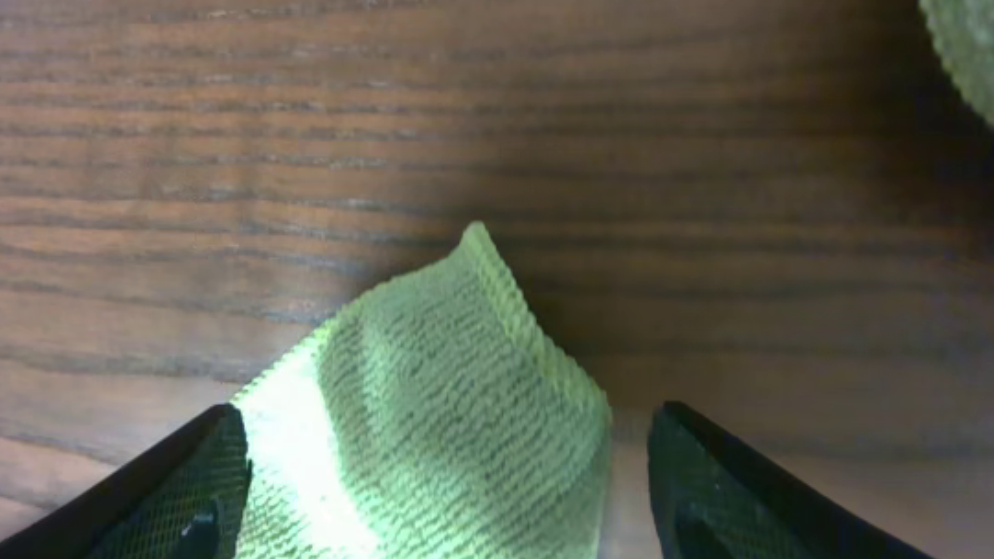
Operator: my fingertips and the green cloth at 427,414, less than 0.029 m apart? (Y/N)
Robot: Y
